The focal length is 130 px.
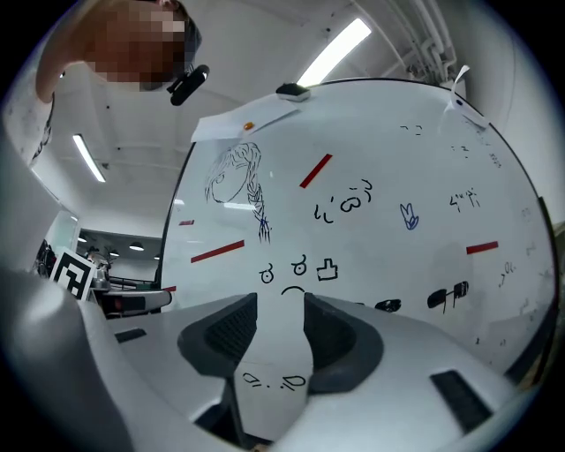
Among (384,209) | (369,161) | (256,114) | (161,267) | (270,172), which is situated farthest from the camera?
(256,114)

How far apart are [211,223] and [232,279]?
11.8 cm

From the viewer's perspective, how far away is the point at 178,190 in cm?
33.9

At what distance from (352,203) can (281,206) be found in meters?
0.10

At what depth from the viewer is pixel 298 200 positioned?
0.637 feet

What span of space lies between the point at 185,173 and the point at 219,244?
319 mm

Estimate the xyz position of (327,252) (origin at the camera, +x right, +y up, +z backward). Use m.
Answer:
(0.055, -0.032, -0.158)

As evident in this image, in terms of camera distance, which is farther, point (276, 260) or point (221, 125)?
point (221, 125)

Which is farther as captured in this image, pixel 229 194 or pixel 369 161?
pixel 229 194

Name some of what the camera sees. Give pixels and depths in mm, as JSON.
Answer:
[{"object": "small orange round magnet", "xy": [250, 126], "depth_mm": 313}]

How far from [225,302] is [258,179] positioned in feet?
0.68

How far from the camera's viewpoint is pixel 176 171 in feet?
8.55

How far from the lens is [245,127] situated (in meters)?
0.32

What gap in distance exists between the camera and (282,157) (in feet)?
0.77

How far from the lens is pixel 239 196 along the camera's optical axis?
23.7 cm

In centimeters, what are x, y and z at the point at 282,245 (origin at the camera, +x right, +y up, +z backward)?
(0.0, -2.5, -18.0)

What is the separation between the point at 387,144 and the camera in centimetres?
17.5

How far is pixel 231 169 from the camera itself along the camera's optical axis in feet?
0.90
